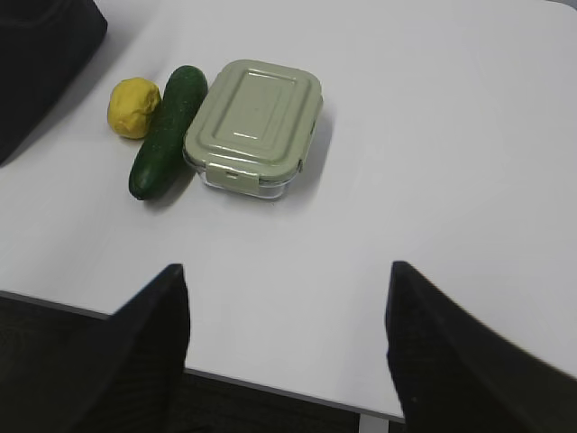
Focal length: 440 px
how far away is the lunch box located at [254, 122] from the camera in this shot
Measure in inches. 15.3 in
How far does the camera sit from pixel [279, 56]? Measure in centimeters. 53.2 cm
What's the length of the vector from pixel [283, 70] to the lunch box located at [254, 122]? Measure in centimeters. 7.5 cm
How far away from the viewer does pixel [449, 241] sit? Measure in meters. 0.394 m
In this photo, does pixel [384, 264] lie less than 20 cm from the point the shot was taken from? nope
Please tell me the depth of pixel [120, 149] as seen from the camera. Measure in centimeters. 44.0 cm
